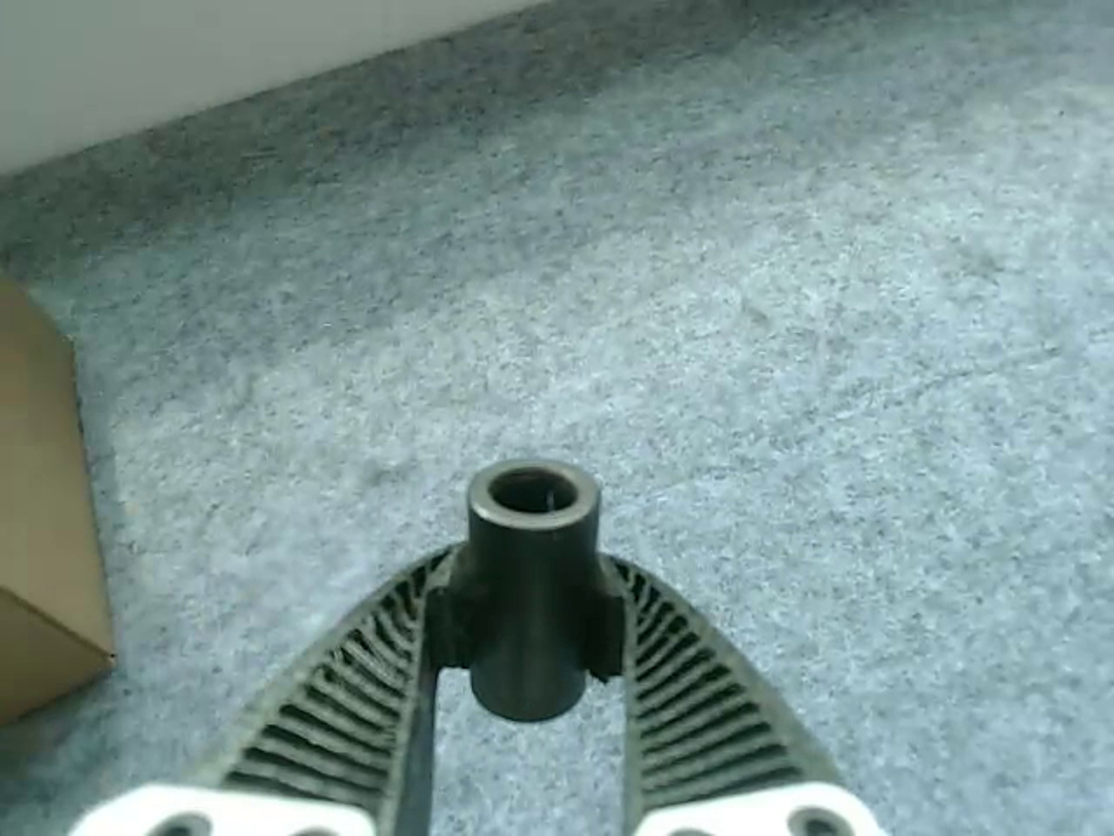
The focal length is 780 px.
### Set the gripper width for the black sleeve: how wide is it?
~2.3 centimetres

### Which has the lower depth value, the bench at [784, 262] or the black sleeve?
the black sleeve

### The length of the black sleeve is what?
~3.8 centimetres

